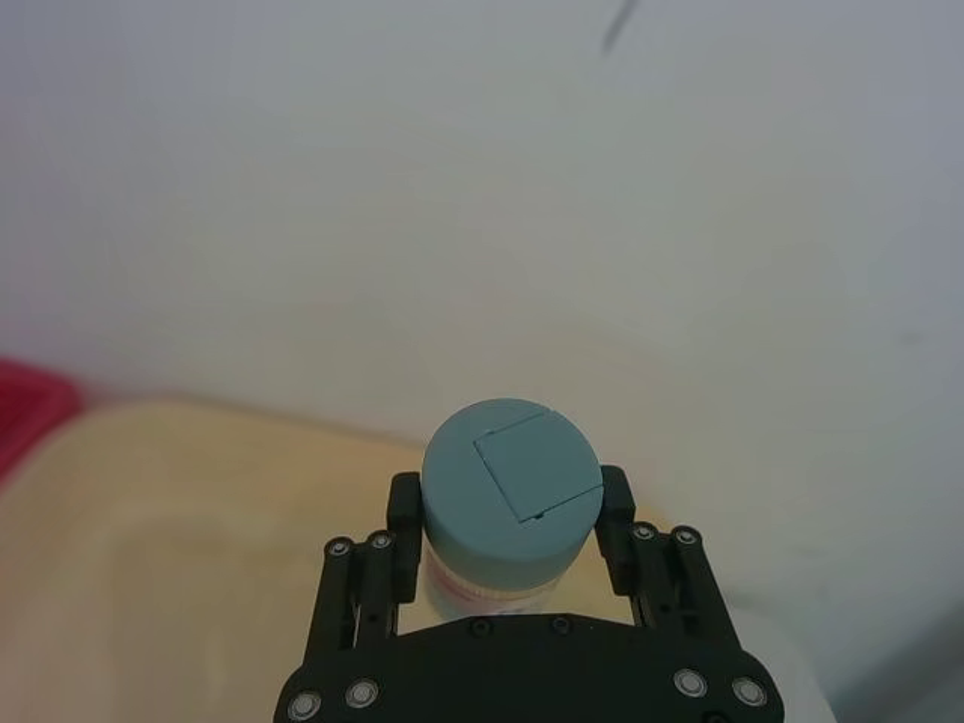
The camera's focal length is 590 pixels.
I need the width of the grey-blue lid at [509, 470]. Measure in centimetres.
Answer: Approx. 4.6 cm.
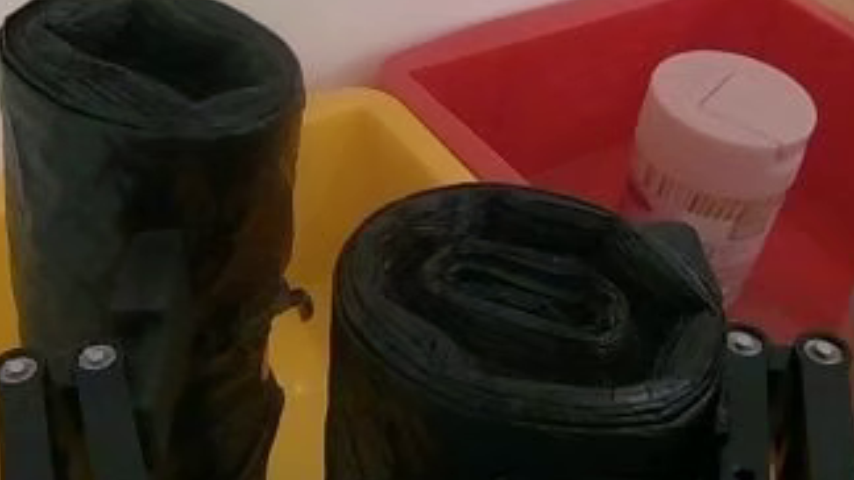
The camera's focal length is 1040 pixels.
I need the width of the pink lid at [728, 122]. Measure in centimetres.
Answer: Approx. 4.8 cm.
